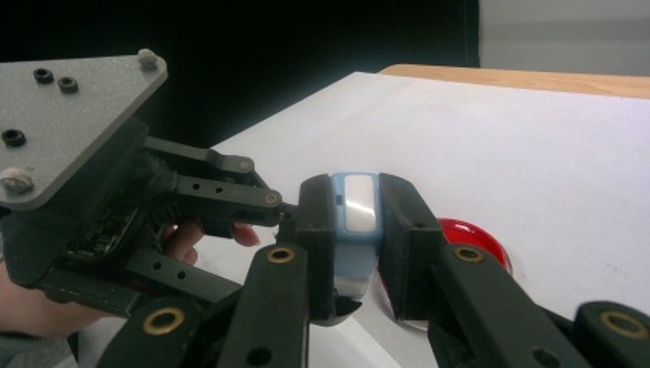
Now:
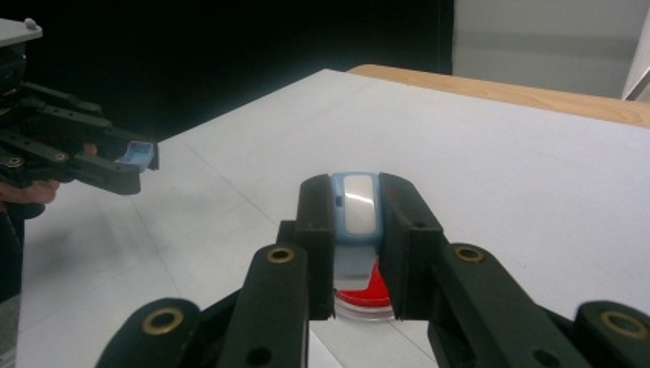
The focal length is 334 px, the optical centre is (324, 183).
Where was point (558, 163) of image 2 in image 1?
[632, 152]
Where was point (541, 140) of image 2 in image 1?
[607, 128]
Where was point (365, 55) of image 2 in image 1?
[393, 56]
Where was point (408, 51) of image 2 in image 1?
[435, 49]
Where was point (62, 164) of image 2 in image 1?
moved
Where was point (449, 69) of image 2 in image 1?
[477, 64]
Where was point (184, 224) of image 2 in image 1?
hidden
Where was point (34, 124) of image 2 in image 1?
moved
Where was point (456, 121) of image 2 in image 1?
[504, 115]
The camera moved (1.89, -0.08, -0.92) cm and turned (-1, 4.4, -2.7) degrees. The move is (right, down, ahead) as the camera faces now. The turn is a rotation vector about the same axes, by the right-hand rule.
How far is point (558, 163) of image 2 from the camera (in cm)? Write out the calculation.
Match in image 1: (632, 152)
Lens distortion: small
With the camera's turn undone = (632, 152) rotated by (1, -4.4, 2.7) degrees = (589, 161)
Parallax in x = 589 - 558 = 31 px
Pixels from centre = 589 - 324 = 265 px
Depth = (focal length · move right - pixels from centre · move ahead) / parallax = (334 · 1.89 - 265 · (-0.92)) / 31 = (631.26 - (-243.8)) / 31 = 875.06 / 31 = 28.2 cm
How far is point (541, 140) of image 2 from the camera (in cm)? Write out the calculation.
Match in image 1: (607, 128)
Lens distortion: small
With the camera's turn undone = (607, 128) rotated by (1, -4.4, 2.7) degrees = (568, 137)
Parallax in x = 568 - 541 = 27 px
Pixels from centre = 568 - 324 = 244 px
Depth = (focal length · move right - pixels from centre · move ahead) / parallax = (334 · 1.89 - 244 · (-0.92)) / 27 = (631.26 - (-224.48)) / 27 = 855.74 / 27 = 31.7 cm
